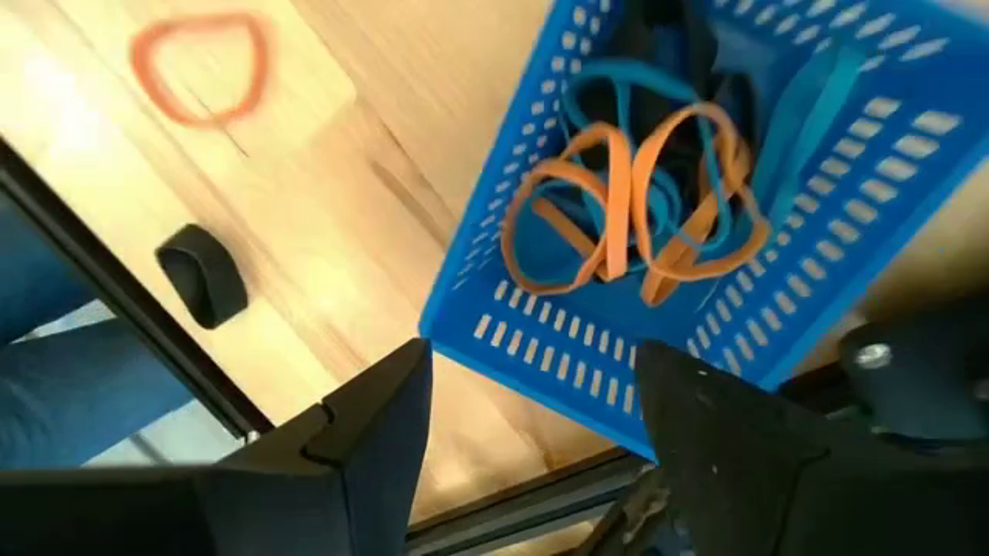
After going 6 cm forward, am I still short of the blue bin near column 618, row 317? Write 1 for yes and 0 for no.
1
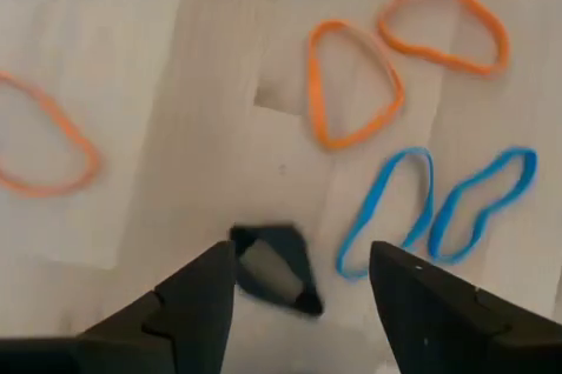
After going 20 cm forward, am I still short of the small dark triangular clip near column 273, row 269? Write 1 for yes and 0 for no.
0
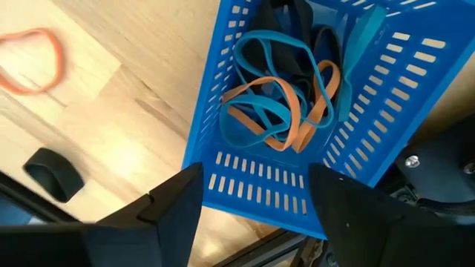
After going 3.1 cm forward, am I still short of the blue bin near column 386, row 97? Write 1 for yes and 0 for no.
1
